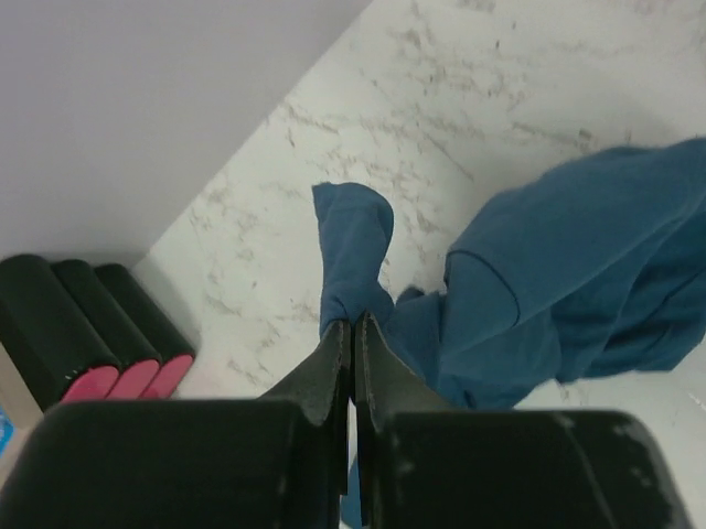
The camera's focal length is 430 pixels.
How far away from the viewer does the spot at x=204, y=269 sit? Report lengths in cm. Approximately 61.9 centimetres
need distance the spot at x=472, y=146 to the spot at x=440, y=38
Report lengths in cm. Approximately 14.3 centimetres
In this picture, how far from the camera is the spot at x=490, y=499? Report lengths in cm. Approximately 2.9 centimetres
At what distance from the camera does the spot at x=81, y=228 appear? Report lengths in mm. Approximately 553 millimetres
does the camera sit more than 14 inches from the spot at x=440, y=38 Yes
